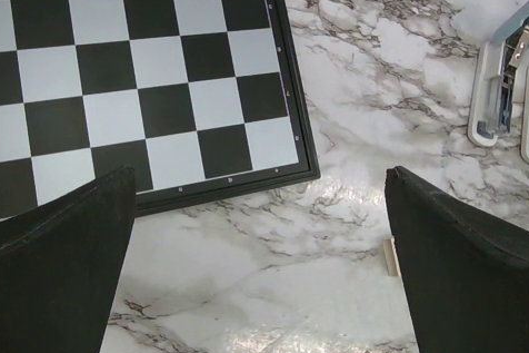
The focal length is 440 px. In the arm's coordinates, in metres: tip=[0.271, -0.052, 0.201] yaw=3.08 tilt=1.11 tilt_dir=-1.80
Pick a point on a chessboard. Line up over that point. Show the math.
Chessboard: pixel (105, 26)
Spot straight below the gripper: (195, 195)
Error right in the picture ≈ -0.067 m
Error up in the picture ≈ 0.115 m
Picture right, in the arm's axes = (cos(yaw), sin(yaw)) = (cos(3.08), sin(3.08)) = (-0.998, 0.062)
Picture up, in the arm's axes = (-sin(yaw), cos(yaw)) = (-0.062, -0.998)
Move = error right × picture right + error up × picture up = -0.067 × (-0.998, 0.062) + 0.115 × (-0.062, -0.998) = (0.060, -0.119) m
New position = tip + move = (0.271, -0.052) + (0.060, -0.119) = (0.331, -0.171) m
Length of the move = √(0.060² + (-0.119)²) = 0.133 m
Lined up before the move (within 0.02 m)? 0.133 ≥ 0.02, so no
